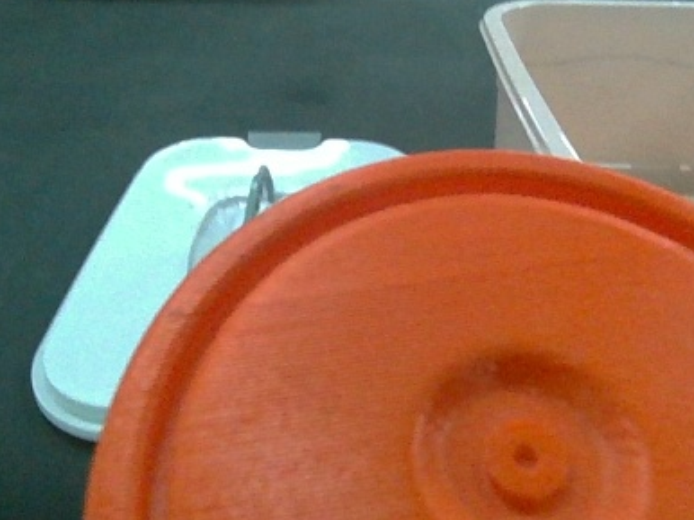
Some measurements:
Query: Need the camera-distance difference: the lid @ 126,295 minus pixel 225,321.
Result: About 37.9 cm.
Query: need distance pixel 538,479 to pixel 225,94
Result: About 75.7 cm.
Query: When you look at this photo, can you tell me which of the two, the box @ 630,18 or pixel 225,94, is positioned farther away from the camera that took it?
Result: Pixel 225,94.
Query: What is the direct line distance between the lid @ 126,295 and pixel 231,385?
Result: About 40.4 cm.
